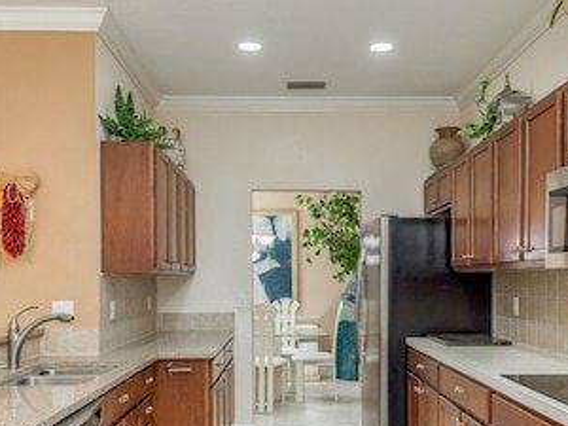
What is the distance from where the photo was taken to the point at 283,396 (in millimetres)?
6805

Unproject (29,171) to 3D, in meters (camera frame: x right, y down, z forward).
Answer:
(-1.41, -0.22, 3.83)

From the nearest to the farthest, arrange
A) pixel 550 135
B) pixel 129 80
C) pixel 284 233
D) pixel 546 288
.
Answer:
1. pixel 550 135
2. pixel 546 288
3. pixel 129 80
4. pixel 284 233

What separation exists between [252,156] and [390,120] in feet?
3.82

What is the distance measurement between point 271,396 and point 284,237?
2.90 metres

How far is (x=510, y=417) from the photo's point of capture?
244 cm

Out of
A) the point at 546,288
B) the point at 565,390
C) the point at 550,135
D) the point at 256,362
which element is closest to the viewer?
the point at 565,390

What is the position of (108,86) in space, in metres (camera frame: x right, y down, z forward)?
(-1.03, -0.74, 4.11)

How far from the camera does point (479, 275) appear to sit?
4.56 m

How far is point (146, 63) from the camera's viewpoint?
465cm

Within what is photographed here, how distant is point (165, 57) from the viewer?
14.9 feet

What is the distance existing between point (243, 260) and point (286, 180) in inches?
29.0

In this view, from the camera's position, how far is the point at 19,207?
3729mm

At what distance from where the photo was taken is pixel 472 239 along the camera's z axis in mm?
3901

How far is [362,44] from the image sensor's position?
4.24m

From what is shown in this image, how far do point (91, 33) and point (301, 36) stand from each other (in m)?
1.21

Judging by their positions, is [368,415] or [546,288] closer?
[546,288]

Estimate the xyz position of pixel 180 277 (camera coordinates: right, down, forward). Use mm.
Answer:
(-827, 531, 5382)

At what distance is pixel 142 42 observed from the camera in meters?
4.27

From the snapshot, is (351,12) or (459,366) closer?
(459,366)

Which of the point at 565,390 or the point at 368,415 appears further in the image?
the point at 368,415

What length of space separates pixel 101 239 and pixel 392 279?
1.89 m

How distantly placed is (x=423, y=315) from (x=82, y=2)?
280 centimetres
